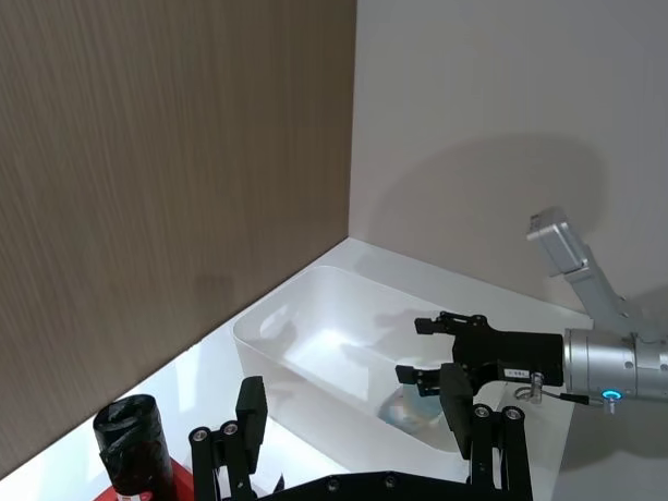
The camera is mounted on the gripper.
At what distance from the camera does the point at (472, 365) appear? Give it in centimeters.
It's roughly 39.3 centimeters from the lens.
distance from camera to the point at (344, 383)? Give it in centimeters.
Maybe 58.4 centimeters.
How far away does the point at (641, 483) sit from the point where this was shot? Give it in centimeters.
47.9 centimeters.
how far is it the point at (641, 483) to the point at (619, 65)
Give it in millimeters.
I get 509 millimeters.
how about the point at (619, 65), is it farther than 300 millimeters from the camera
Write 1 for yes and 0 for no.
1
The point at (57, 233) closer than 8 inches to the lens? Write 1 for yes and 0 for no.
0
